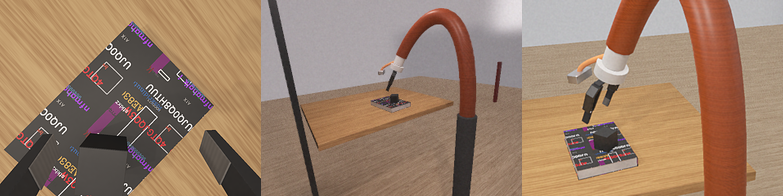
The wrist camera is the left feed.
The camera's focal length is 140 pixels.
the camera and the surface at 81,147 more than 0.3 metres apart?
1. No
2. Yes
1

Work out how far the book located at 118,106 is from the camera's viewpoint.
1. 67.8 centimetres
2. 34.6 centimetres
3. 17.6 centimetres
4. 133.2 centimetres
3

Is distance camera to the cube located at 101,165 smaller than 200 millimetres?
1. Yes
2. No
1

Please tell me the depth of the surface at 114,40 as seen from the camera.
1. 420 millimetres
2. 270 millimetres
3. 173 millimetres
3

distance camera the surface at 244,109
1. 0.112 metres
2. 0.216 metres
2

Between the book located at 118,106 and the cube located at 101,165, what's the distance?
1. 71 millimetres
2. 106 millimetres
1

